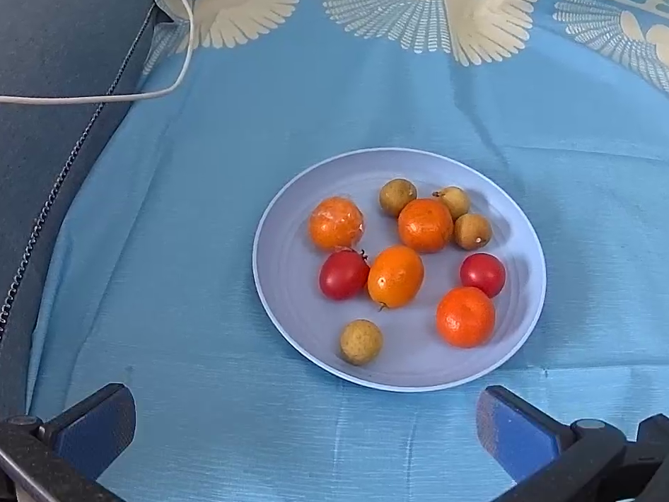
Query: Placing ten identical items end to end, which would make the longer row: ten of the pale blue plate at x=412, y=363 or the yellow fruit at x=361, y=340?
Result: the pale blue plate
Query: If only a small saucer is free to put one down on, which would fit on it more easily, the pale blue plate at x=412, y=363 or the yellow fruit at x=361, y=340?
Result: the yellow fruit
